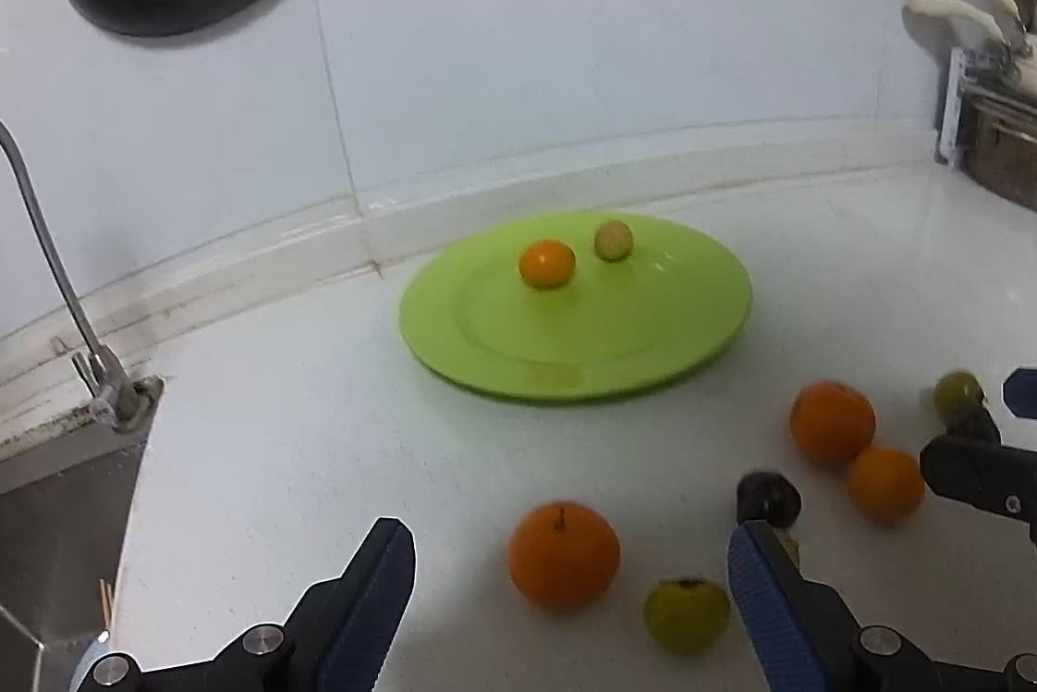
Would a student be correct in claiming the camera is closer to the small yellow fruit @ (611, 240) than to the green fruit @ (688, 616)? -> no
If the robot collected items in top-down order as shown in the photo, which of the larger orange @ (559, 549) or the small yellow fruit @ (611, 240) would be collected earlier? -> the small yellow fruit
